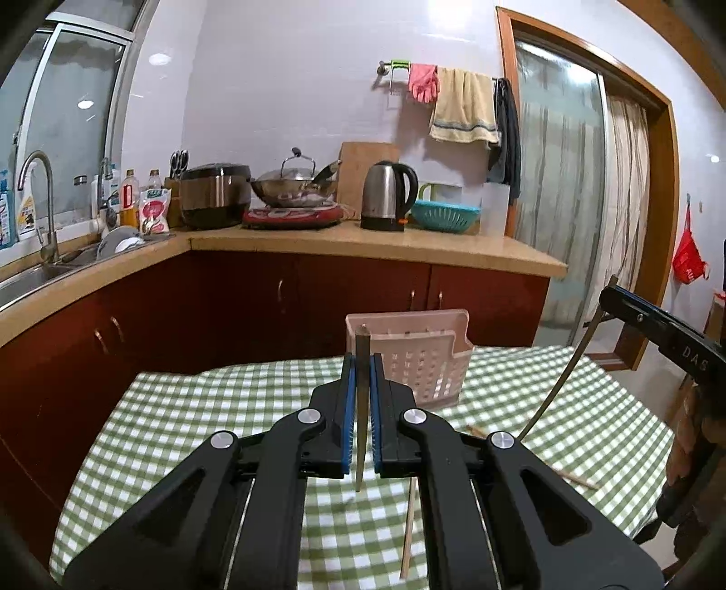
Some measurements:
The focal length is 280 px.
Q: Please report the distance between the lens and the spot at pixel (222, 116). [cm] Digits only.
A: 110
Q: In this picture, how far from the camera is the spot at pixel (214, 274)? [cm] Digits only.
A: 77
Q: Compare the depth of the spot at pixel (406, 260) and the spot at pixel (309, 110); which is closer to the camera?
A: spot at pixel (406, 260)
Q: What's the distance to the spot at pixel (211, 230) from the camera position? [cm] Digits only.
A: 84
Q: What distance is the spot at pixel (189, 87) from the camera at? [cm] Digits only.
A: 104
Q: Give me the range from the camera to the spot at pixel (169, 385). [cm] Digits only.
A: 39
